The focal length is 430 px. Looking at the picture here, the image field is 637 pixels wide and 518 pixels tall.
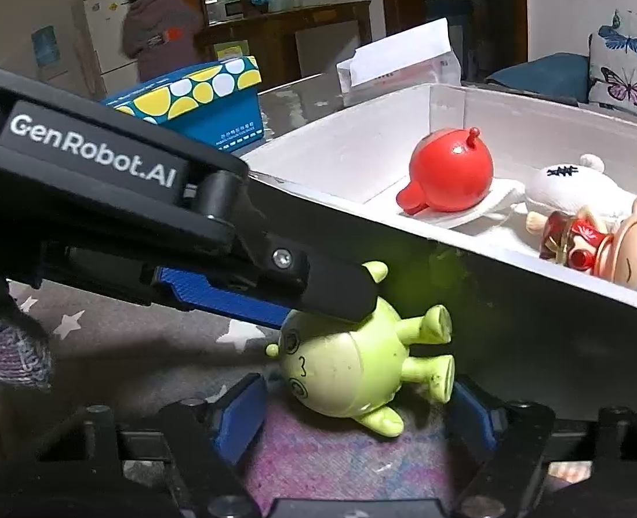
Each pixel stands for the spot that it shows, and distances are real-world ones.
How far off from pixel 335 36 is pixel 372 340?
2.801 meters

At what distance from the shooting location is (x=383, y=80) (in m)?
0.441

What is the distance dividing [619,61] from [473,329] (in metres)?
1.605

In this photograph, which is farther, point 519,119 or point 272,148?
point 519,119

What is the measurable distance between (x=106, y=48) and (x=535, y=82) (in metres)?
3.840

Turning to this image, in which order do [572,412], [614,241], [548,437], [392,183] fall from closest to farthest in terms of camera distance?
[548,437] → [572,412] → [614,241] → [392,183]

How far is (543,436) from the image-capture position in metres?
0.074

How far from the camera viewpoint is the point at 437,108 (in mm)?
312

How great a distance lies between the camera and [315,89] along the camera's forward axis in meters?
0.654

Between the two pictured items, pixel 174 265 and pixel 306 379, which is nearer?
pixel 174 265

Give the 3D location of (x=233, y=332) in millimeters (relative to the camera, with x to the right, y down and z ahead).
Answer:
(-44, 38, 219)

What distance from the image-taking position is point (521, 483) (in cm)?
5.8

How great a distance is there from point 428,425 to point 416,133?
0.760 feet

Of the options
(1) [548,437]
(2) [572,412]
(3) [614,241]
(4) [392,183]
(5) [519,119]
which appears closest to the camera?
(1) [548,437]

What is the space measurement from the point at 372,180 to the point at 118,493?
0.885ft

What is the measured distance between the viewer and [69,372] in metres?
0.211

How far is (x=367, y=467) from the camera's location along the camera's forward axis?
145 mm

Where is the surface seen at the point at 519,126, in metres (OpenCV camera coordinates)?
(0.141, -0.096, 0.273)

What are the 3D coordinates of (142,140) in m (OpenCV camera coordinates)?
(-0.034, -0.023, 0.075)

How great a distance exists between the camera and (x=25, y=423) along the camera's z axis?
18.1 cm

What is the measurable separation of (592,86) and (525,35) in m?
0.625

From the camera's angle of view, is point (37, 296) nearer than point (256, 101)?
Yes

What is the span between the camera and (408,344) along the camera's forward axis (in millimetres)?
148
